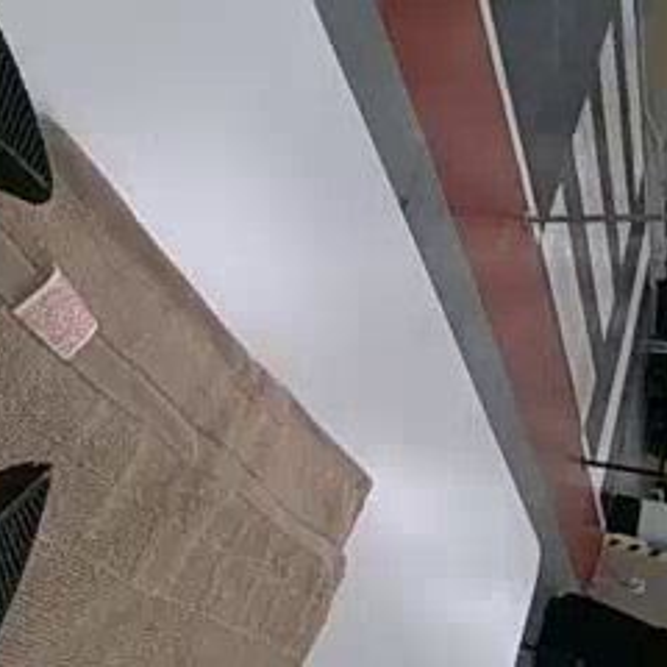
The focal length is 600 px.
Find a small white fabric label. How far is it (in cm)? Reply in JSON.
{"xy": [54, 312], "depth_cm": 22.0}
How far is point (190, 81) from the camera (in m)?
0.27
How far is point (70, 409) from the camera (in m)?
0.23
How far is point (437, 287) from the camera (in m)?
2.43
